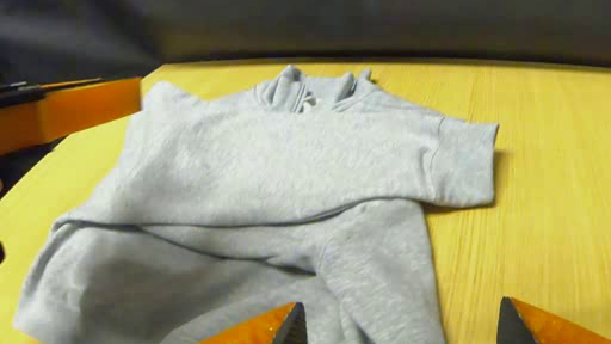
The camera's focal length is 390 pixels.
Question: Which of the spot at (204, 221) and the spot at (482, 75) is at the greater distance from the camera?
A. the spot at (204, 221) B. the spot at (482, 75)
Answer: B

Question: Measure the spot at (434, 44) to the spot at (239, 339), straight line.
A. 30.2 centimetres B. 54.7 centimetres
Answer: B

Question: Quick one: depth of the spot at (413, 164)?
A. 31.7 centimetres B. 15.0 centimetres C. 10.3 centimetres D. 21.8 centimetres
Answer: A

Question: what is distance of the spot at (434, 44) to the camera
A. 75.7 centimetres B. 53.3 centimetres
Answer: B

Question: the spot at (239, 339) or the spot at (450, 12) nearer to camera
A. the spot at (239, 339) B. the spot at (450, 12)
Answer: A

